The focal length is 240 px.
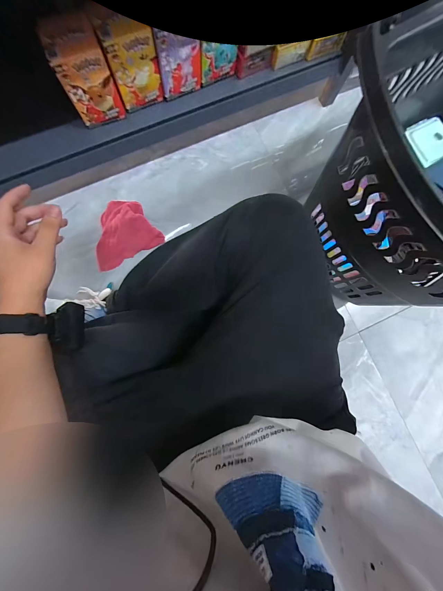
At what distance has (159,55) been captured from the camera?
1.383 ft

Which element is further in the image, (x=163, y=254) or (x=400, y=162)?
(x=163, y=254)

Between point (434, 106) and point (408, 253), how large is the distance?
43.3 cm

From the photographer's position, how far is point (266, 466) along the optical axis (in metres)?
0.228

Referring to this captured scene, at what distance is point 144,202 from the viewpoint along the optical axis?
0.588 m

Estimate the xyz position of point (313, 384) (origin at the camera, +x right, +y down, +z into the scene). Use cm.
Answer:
(15.2, 14.7, 39.3)

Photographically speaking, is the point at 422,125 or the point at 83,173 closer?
the point at 422,125

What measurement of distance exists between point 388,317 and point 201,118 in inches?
26.94

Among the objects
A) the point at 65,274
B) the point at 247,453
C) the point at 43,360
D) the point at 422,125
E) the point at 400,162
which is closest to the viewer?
the point at 400,162

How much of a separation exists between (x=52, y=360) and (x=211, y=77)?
2.000ft

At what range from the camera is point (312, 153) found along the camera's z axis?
2.064 ft

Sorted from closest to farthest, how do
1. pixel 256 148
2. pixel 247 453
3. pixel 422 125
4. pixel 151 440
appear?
pixel 247 453 < pixel 151 440 < pixel 422 125 < pixel 256 148

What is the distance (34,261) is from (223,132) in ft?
1.923

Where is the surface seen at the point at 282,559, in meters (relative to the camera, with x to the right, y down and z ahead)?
(0.039, 0.169, 0.153)

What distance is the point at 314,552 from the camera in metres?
0.150

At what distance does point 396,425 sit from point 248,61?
2.843ft

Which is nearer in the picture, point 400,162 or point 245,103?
point 400,162

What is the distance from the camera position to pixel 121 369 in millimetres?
380

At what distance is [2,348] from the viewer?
0.905 ft

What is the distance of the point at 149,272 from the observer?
0.447 meters

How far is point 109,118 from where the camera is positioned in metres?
0.477

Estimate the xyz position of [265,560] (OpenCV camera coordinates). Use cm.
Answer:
(2.9, 17.5, 15.8)

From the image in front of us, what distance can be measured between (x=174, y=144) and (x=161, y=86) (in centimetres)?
18.4
